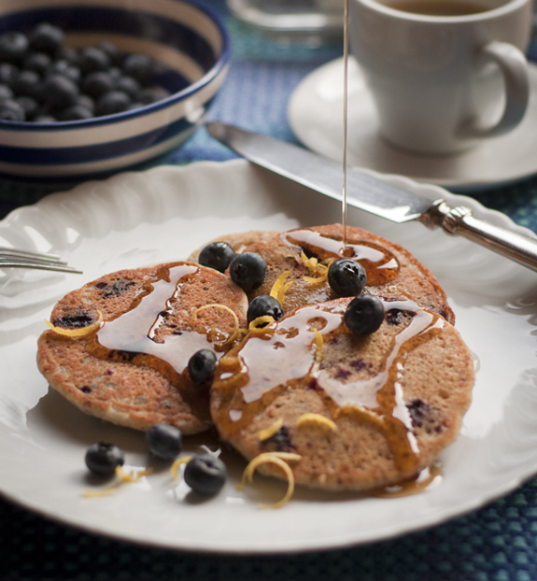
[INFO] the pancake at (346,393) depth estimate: 0.335 m.
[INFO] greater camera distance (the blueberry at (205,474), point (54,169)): Point (54,169).
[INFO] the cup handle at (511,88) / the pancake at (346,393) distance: 0.222 m.
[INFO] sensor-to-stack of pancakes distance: 0.345 m.
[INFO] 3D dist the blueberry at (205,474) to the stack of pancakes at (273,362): 0.051 m.
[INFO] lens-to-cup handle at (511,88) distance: 0.480 m.
